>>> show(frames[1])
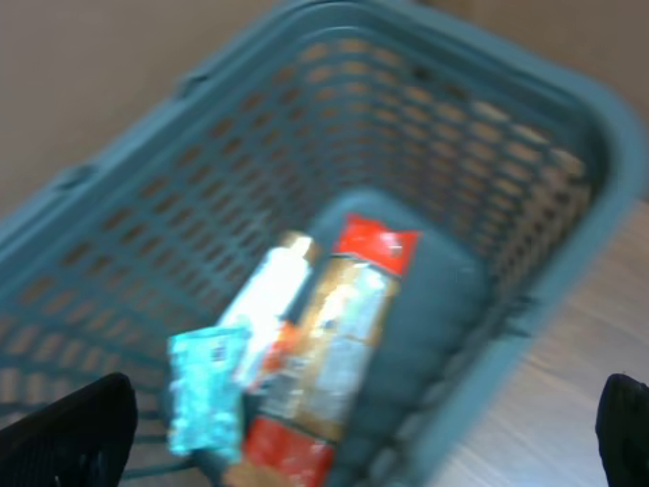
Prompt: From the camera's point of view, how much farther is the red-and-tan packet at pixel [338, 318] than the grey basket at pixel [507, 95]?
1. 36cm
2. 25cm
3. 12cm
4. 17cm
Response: 4

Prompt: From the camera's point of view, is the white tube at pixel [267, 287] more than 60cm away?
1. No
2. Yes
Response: 1

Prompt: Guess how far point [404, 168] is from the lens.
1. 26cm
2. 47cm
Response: 2

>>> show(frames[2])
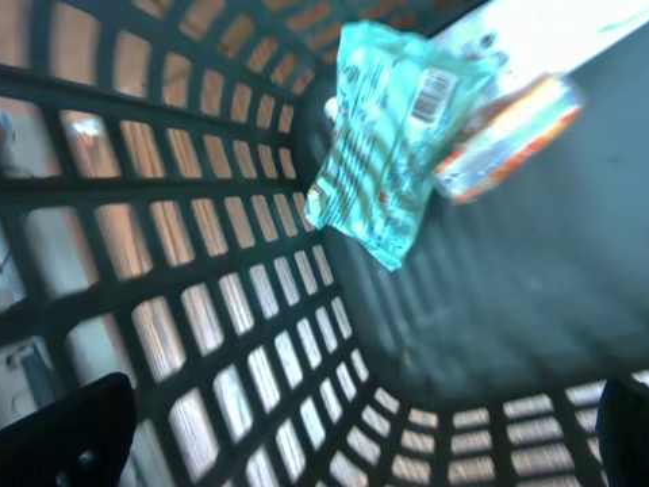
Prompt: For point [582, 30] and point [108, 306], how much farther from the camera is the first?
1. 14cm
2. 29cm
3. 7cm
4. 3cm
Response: 3

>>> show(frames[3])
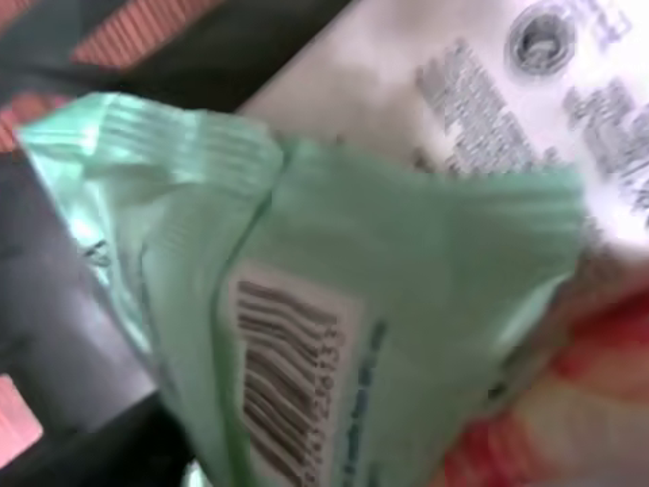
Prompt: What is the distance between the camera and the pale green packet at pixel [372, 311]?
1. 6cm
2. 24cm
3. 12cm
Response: 1

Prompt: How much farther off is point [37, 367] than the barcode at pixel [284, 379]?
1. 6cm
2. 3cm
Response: 1

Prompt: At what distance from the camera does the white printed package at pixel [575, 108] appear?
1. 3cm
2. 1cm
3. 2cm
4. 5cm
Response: 4

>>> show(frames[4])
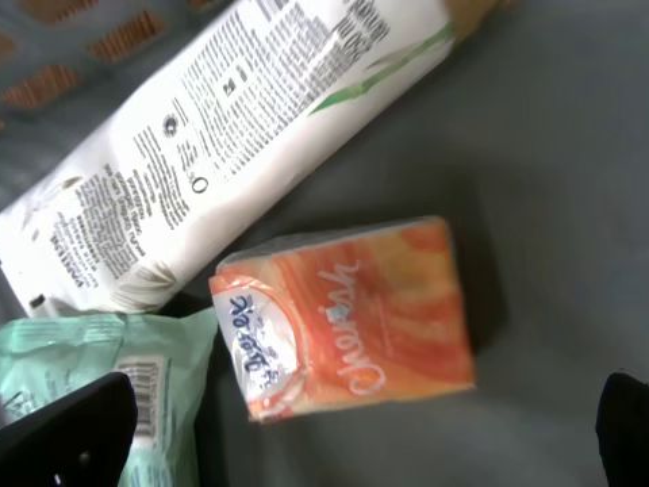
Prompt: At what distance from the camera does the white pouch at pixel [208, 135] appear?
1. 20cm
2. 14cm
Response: 2

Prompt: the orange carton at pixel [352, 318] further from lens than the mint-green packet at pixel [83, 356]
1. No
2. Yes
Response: 1

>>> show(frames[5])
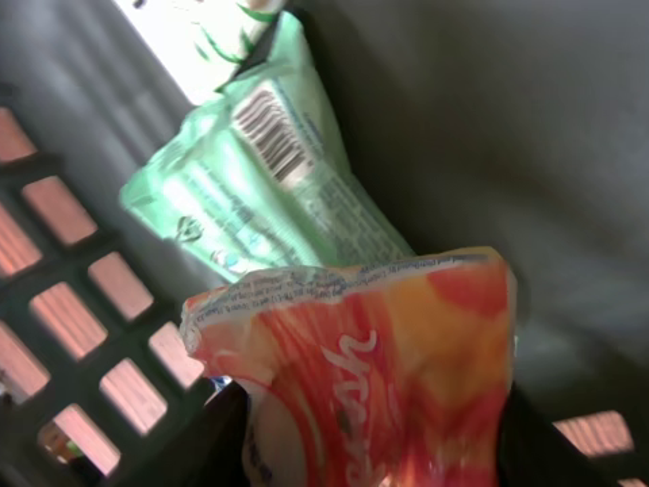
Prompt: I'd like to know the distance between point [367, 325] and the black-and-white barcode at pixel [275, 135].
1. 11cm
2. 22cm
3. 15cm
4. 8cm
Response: 4

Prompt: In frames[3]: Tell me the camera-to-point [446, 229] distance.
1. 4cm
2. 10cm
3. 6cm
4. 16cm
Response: 3

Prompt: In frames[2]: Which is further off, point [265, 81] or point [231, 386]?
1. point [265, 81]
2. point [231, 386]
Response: 1

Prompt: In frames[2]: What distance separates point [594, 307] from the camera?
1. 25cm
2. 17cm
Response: 1

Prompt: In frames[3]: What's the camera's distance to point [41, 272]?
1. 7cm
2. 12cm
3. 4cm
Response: 2

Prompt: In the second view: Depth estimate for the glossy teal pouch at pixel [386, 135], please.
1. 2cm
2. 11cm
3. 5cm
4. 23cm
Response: 4

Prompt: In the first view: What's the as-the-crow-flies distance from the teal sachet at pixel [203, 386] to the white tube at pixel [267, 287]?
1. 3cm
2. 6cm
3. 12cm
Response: 3

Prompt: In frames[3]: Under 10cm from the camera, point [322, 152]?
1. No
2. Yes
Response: 2

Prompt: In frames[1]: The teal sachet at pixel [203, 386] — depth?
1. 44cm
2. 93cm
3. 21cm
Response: 1

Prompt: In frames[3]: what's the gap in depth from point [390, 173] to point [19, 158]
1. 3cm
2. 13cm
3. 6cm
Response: 1

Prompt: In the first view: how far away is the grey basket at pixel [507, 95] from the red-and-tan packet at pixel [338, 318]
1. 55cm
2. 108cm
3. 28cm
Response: 3

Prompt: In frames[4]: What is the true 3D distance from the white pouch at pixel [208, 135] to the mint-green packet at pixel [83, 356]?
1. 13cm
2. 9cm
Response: 2

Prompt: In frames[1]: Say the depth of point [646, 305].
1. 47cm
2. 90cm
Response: 1

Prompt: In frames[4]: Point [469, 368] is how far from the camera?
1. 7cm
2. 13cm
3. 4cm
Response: 2

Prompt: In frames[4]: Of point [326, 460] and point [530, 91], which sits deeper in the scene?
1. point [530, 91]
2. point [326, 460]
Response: 2

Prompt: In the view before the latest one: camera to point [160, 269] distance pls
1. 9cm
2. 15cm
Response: 2

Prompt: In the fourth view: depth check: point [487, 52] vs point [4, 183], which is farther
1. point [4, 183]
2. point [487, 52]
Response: 1

